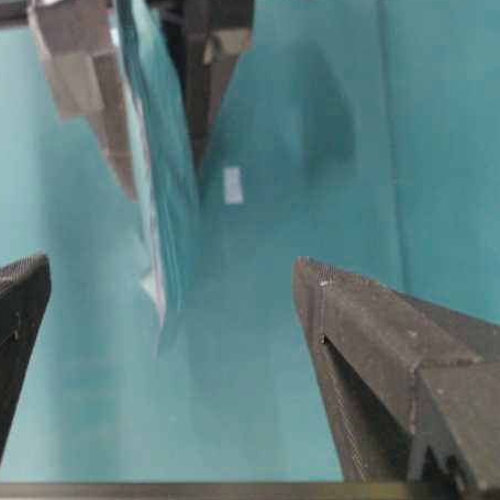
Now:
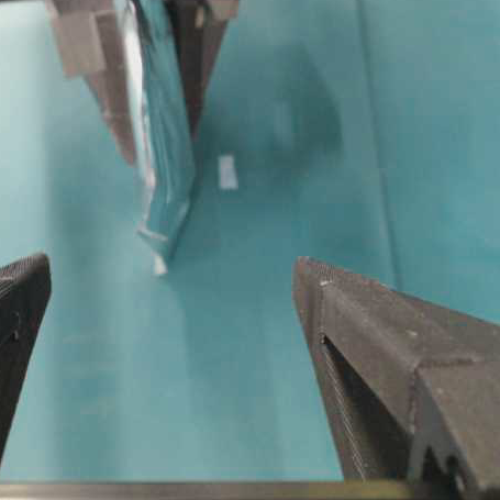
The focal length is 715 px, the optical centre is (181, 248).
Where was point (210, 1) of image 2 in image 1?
[219, 36]
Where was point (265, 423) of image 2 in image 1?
[267, 433]
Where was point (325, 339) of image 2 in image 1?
on the gripper
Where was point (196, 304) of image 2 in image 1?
[199, 317]
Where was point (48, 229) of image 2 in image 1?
[45, 241]
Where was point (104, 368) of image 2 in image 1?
[107, 383]
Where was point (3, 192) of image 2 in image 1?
out of view
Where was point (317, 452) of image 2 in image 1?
[317, 460]
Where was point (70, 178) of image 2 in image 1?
[67, 186]
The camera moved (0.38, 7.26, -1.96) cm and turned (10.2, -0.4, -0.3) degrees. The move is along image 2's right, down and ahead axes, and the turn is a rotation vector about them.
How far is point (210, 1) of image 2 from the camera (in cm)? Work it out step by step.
In image 1: (219, 36)
Lens distortion: small
With the camera's turn undone = (219, 36) rotated by (-10.2, 0.4, 0.3) degrees = (223, 169)
Disparity in y = 169 - 1 = 168 px
Pixels from centre = 169 - 248 = -79 px
Depth = (focal length · move down - pixels from centre · move ahead) / disparity = (715 · 7.26 - (-79) · (-1.96)) / 168 = (5190.9 - 154.84) / 168 = 5036.06 / 168 = 30.0 cm
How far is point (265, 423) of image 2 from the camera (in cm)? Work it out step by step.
In image 1: (267, 433)
Lens distortion: small
With the camera's turn undone = (267, 433) rotated by (-10.2, 0.4, 0.3) degrees = (277, 578)
Disparity in y = 578 - 423 = 155 px
Pixels from centre = 578 - 248 = 330 px
Depth = (focal length · move down - pixels from centre · move ahead) / disparity = (715 · 7.26 - 330 · (-1.96)) / 155 = (5190.9 - (-646.8)) / 155 = 5837.7 / 155 = 37.7 cm
